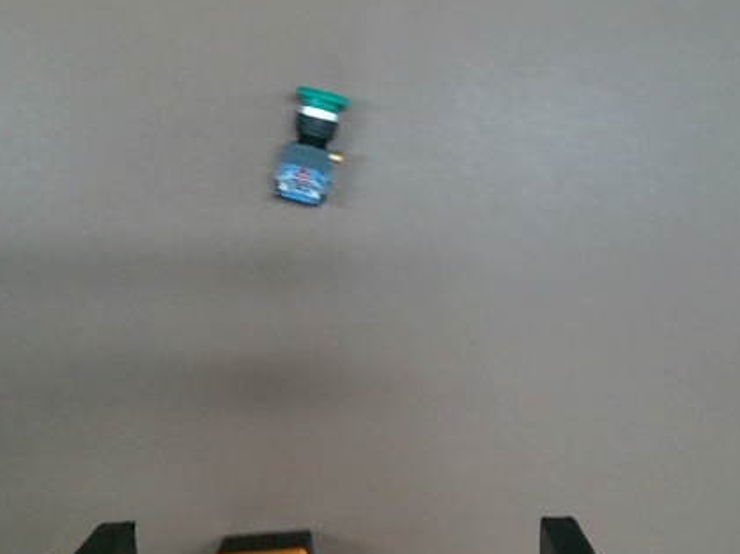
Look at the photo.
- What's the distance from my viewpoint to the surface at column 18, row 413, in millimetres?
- Around 532 mm.
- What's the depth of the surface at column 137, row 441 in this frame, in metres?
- Maybe 0.531 m.
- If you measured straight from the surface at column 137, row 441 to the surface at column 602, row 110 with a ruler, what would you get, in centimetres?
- Best guess: 42.6 cm.
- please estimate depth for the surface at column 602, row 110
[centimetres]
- It's 48.3 cm away.
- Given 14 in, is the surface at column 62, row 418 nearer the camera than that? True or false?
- false
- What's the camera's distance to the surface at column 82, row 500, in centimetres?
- I'd estimate 53.9 cm.
